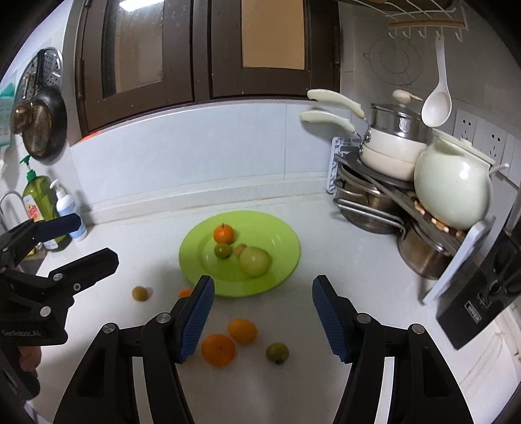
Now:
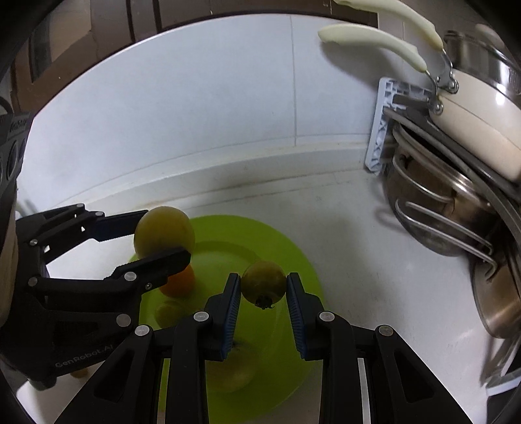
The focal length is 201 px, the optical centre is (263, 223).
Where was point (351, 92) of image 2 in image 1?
[317, 147]
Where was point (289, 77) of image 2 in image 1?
[283, 139]
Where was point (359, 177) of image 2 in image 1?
[322, 197]
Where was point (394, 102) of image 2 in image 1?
[341, 150]
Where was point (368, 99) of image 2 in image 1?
[326, 150]
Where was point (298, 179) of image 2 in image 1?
[285, 198]
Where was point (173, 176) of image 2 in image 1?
[213, 190]
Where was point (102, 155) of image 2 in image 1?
[166, 170]
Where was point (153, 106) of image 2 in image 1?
[208, 147]
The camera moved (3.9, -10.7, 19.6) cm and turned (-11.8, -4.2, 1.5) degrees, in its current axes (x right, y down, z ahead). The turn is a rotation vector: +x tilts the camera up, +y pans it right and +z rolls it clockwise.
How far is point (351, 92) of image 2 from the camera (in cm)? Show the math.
Same point in image 1: (317, 147)
Lens distortion: too large to triangulate
Depth ≈ 22.4 cm
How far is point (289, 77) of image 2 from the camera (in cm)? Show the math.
Same point in image 1: (283, 139)
Lens distortion: too large to triangulate
Depth ≈ 20.4 cm
